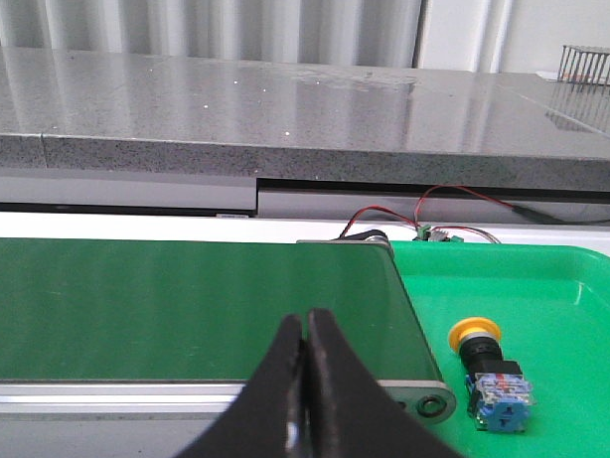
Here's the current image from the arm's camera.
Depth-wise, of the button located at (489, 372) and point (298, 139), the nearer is the button located at (489, 372).
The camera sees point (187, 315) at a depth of 0.305 m.
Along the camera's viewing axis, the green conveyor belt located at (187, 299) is 0.319 m out.
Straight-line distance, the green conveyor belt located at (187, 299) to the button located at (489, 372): 0.204 m.
